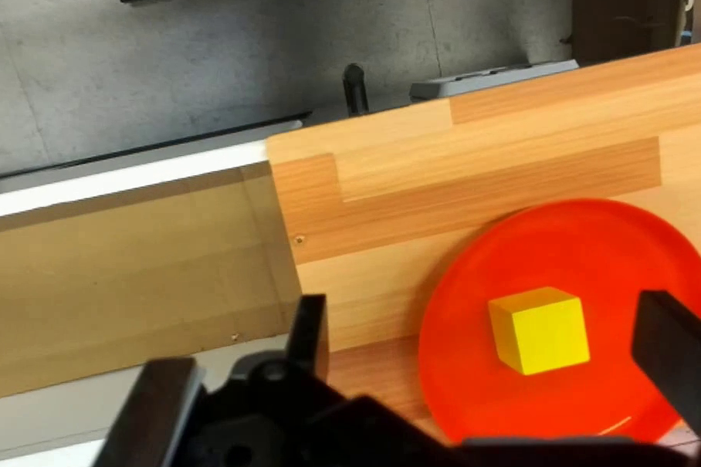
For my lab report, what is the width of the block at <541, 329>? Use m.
0.057 m
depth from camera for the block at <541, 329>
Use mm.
343 mm
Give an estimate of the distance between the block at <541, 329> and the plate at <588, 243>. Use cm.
6.5 cm
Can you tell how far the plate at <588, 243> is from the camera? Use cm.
35.9 cm
